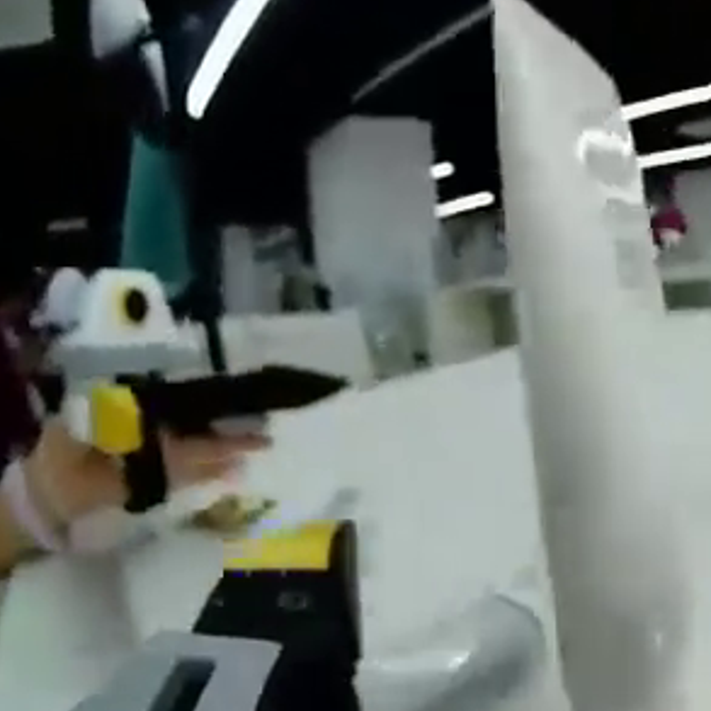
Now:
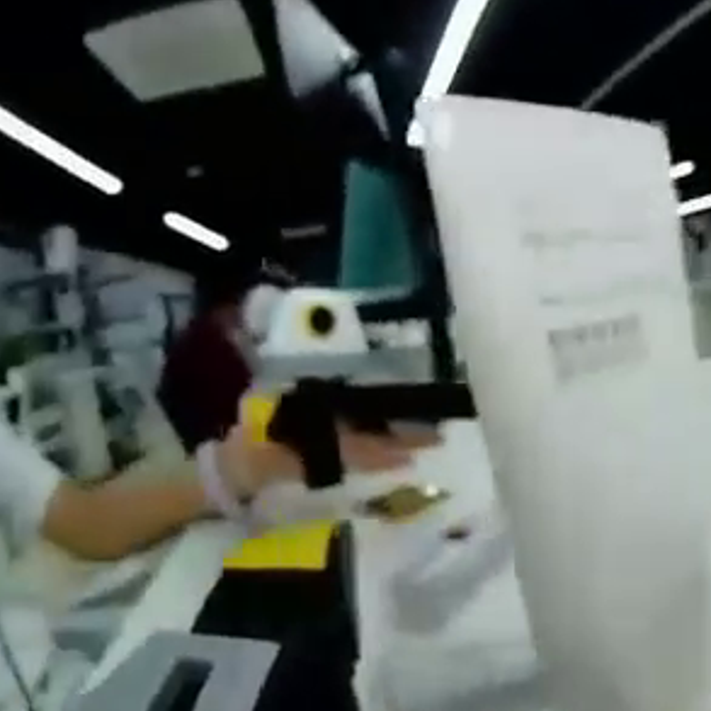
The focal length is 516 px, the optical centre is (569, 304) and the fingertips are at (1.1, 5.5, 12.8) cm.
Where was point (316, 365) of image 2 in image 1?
[131, 359]
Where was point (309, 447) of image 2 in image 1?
[134, 459]
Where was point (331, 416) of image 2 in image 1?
[154, 419]
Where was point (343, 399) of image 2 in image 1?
[163, 398]
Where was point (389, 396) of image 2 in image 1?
[212, 391]
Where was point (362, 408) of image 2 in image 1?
[182, 410]
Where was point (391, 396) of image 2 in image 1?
[215, 391]
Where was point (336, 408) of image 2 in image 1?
[156, 411]
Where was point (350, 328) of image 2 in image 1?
[162, 315]
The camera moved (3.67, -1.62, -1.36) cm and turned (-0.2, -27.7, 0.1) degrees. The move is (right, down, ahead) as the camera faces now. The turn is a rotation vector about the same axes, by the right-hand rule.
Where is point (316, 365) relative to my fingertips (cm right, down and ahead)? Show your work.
Match in image 1: (131, 359)
Lens distortion: too large to triangulate
Depth ~ 29.4 cm
Right of the camera ~ -15.8 cm
Down from the camera ~ 3.8 cm
From the fingertips = (right, down, depth) - fingertips = (-15.8, 3.8, 29.4) - (1.1, 5.5, 12.8) = (-16.9, -1.7, 16.6) cm
Between the fingers? no
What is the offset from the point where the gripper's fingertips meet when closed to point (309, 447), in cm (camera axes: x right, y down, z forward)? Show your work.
Match in image 1: (134, 459)
Lens distortion: too large to triangulate
Depth ~ 27.6 cm
Right of the camera ~ -15.8 cm
Down from the camera ~ 8.7 cm
From the fingertips = (right, down, depth) - fingertips = (-15.8, 8.7, 27.6) - (1.1, 5.5, 12.8) = (-16.9, 3.2, 14.8) cm
Between the fingers? no
